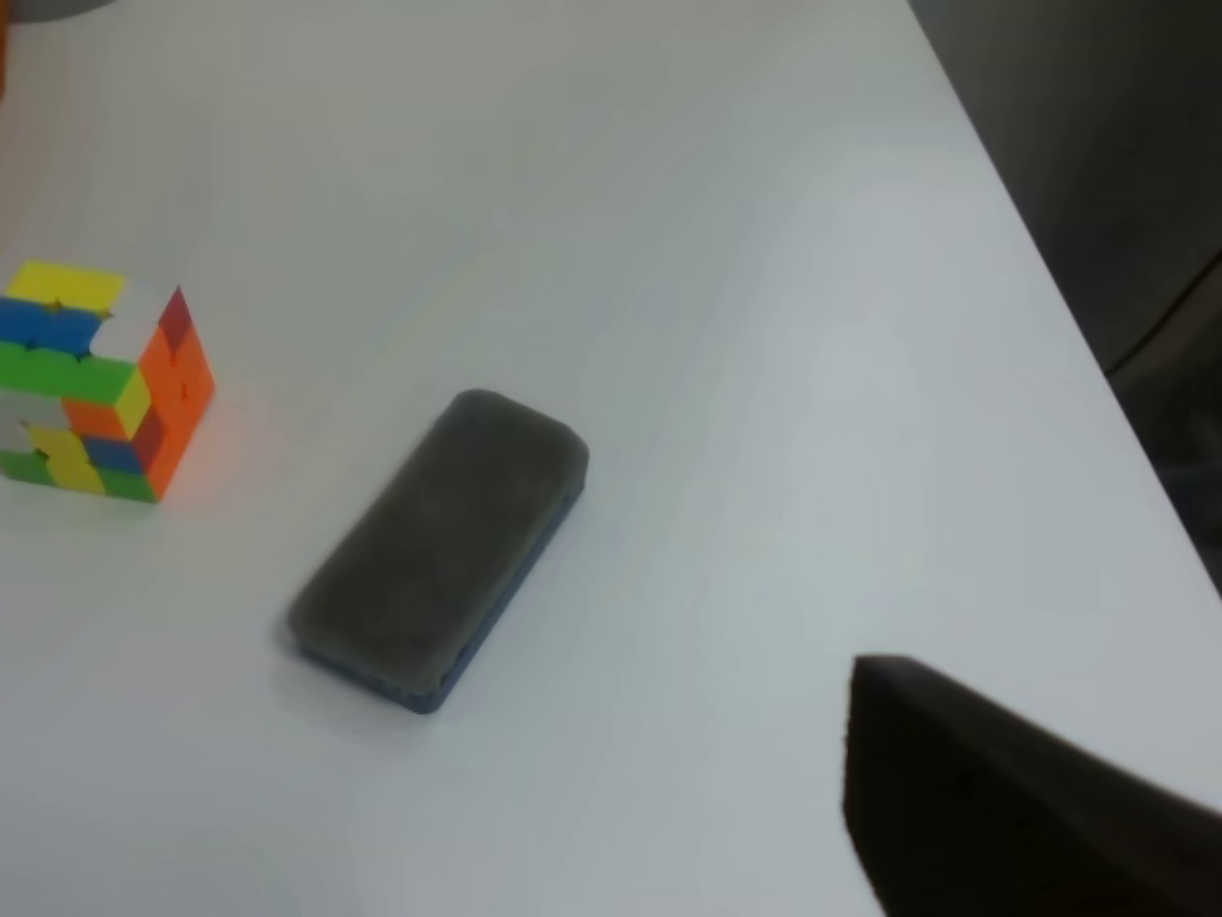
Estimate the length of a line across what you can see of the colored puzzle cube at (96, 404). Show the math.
True size ≈ 7.3 cm
Opposite edges: (82, 489), (119, 275)
Size in pixels = sqrt((119 - 82)^2 + (489 - 275)^2) = 217 px
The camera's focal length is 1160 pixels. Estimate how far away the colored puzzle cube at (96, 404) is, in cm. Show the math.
Distance = focal length * true size / size in pixels = 1160 * 7.3 / 217 = 39.0 cm
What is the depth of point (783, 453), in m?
0.44
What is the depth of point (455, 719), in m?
0.37
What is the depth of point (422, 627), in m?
0.36
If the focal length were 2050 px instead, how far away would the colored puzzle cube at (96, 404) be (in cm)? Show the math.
Distance = focal length * true size / size in pixels = 2050 * 7.3 / 217 = 69.0 cm
